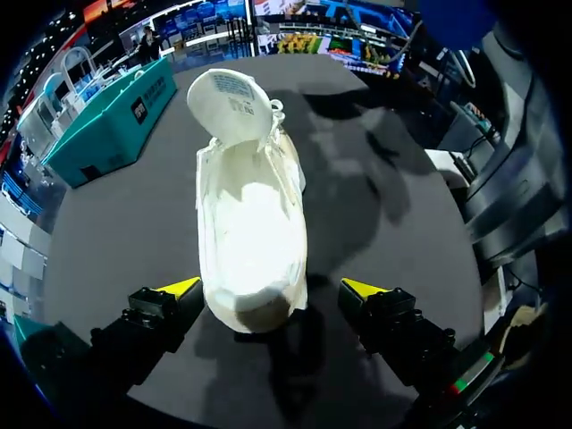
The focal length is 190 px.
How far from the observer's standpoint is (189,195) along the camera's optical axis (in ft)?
0.841

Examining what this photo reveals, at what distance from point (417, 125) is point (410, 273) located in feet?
7.487

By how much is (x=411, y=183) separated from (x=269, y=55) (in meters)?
0.772

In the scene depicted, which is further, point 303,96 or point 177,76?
point 177,76

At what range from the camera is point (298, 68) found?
0.500 meters

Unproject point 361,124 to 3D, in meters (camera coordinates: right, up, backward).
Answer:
(0.166, 0.182, -0.329)

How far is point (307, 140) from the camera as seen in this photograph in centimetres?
30.3

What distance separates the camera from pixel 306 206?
24.2 cm

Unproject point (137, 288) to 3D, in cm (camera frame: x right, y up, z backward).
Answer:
(-19.5, -10.1, -18.9)

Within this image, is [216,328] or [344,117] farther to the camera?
[344,117]

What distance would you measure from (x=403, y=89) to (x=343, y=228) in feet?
11.247

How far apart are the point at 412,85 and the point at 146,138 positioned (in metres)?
3.797

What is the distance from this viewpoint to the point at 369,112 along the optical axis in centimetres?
35.7

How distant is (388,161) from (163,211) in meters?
0.374

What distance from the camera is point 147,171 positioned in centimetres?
28.8

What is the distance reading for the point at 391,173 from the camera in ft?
0.874

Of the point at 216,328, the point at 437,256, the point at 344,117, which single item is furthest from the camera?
the point at 344,117

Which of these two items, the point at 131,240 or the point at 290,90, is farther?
the point at 290,90

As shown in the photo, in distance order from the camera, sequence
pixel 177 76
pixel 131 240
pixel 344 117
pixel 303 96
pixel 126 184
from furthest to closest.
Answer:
pixel 177 76 > pixel 303 96 > pixel 344 117 > pixel 126 184 > pixel 131 240

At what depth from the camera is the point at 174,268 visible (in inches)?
8.07

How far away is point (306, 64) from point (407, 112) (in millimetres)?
2063

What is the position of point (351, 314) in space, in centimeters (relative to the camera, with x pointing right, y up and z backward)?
(3.8, -5.3, -8.6)

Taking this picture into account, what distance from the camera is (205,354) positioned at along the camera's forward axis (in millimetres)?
157
